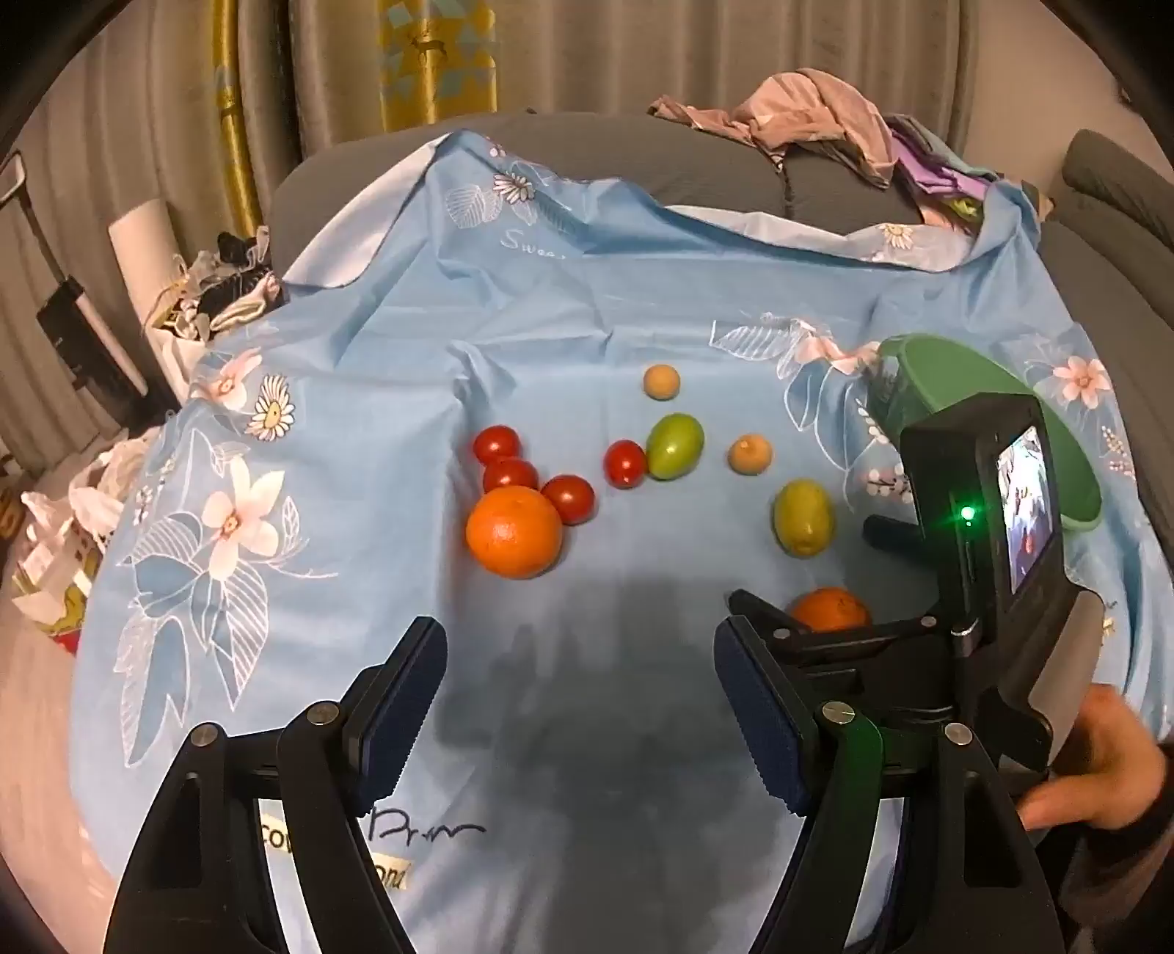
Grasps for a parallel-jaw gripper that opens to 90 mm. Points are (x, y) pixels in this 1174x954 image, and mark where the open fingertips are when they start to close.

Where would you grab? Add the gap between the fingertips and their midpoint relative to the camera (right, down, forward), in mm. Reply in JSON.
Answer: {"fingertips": [[712, 449], [784, 473]], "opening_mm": 49, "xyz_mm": [104, -27, 276]}

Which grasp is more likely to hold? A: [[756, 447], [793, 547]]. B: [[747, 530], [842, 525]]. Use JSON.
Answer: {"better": "B", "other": "finger_hits_object"}

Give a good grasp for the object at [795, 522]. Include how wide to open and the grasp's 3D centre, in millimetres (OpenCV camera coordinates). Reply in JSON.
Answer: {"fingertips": [[754, 504], [842, 556]], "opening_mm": 61, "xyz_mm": [121, 15, 236]}

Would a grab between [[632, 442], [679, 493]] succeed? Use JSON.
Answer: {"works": true}

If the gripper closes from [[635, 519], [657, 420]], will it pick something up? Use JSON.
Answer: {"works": true}

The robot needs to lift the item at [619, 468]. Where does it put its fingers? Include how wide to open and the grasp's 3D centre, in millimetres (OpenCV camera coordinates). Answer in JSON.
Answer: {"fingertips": [[579, 469], [715, 448]], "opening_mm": 90, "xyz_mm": [40, -28, 273]}

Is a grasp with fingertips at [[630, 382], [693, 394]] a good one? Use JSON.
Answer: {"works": true}

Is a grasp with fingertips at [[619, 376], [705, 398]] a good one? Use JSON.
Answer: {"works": true}

